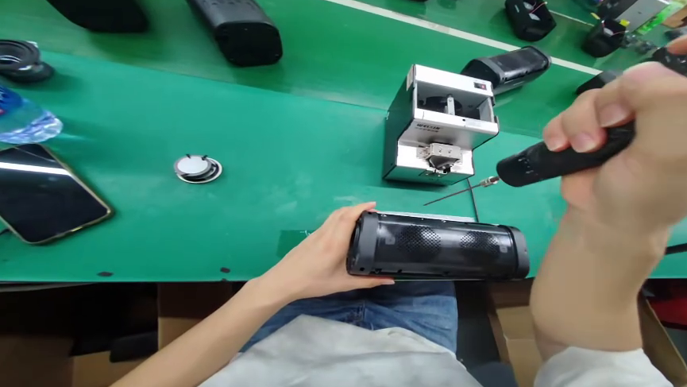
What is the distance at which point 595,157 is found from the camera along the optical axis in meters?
0.12

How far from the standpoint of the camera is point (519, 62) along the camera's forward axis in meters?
0.45

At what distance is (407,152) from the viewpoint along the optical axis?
0.35m

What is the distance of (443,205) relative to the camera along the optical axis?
16.13 inches

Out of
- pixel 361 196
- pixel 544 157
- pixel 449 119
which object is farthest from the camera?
pixel 361 196

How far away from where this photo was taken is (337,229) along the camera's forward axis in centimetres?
30.3

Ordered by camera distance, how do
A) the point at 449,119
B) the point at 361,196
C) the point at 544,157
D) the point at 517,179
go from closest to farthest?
the point at 544,157 → the point at 517,179 → the point at 449,119 → the point at 361,196

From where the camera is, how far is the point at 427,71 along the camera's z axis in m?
0.32

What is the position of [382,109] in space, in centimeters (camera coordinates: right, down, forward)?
(7.6, -21.6, 46.9)

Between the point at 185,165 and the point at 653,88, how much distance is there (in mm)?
442

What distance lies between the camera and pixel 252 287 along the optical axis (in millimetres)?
311

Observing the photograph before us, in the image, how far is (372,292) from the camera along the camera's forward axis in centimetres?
48.7

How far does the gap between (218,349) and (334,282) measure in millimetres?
137

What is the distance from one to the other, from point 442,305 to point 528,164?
471mm

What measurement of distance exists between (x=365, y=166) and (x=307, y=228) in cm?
16.1

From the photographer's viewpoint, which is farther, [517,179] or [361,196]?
[361,196]

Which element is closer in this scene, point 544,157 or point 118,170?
point 544,157

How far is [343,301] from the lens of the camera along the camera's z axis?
18.68 inches

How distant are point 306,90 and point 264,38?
113 mm

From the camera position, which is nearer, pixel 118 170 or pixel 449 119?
pixel 449 119

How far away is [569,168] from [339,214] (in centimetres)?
24.1

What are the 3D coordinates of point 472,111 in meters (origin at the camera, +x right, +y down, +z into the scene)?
(0.203, -0.174, 0.354)

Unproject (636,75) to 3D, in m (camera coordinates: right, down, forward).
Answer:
(0.130, -0.070, 0.083)
